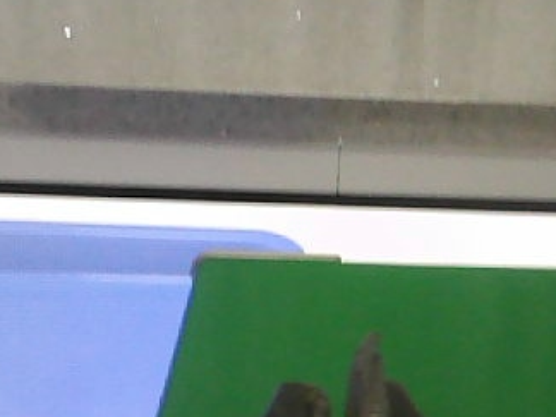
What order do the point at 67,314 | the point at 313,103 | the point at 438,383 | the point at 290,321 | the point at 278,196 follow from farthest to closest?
the point at 278,196 → the point at 313,103 → the point at 67,314 → the point at 290,321 → the point at 438,383

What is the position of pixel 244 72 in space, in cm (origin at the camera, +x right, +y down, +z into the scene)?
(-2.4, -10.0, 62.9)

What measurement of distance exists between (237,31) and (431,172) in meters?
0.21

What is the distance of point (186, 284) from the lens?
0.54 m

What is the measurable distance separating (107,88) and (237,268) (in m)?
0.21

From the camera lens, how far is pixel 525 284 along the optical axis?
0.43 metres

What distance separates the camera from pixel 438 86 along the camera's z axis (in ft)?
2.01

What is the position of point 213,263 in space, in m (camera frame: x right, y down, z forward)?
(-0.034, 0.029, 0.451)

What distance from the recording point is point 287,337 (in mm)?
398

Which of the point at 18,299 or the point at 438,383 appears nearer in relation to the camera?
the point at 438,383

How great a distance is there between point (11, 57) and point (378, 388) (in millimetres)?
592

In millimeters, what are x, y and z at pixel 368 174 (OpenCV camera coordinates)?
(67, -26, 624)

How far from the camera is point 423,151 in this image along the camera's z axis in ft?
2.00

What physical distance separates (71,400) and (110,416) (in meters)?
0.03

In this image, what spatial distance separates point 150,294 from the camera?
53.2cm

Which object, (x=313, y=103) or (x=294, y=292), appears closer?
(x=294, y=292)

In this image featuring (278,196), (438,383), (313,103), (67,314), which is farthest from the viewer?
(278,196)

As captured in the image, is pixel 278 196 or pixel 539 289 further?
pixel 278 196

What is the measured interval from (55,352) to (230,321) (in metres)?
0.13

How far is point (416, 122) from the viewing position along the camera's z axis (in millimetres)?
598

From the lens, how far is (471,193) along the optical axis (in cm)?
62.6

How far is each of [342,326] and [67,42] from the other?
1.262 feet

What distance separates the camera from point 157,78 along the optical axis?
2.016 ft
